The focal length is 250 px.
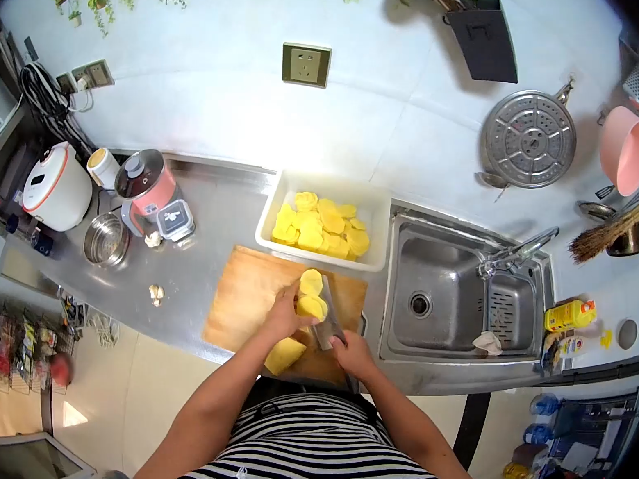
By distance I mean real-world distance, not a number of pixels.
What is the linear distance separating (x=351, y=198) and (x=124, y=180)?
0.669 metres

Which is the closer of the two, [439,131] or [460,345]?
[439,131]

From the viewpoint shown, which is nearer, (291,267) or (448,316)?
(291,267)

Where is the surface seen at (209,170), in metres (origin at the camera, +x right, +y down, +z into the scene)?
(-0.337, -0.216, 0.709)

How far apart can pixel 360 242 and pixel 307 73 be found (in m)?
0.437

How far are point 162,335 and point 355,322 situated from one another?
19.30 inches

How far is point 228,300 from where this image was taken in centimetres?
56.2

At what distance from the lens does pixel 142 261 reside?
1.932 ft

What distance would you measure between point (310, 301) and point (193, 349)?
12.47 inches

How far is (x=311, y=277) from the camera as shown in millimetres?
565

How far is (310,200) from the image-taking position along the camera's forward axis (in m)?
0.692

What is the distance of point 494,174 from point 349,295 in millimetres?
457

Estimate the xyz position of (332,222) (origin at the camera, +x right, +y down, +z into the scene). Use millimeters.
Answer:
(34, -43, 662)

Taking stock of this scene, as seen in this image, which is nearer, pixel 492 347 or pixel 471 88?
pixel 471 88

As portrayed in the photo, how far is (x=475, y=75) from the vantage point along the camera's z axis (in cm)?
27.2

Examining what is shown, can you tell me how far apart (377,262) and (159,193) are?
0.620m

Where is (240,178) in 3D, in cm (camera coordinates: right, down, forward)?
(-23.4, -18.4, 71.8)

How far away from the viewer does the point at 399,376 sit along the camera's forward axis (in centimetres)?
56.3

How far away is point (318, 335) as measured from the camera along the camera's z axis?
21.09 inches

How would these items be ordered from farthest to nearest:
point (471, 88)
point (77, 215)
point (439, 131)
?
point (77, 215)
point (439, 131)
point (471, 88)

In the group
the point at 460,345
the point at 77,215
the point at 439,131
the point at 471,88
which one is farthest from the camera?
the point at 460,345

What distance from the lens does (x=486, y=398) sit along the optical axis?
123.6 centimetres

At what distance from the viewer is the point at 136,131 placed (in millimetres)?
636
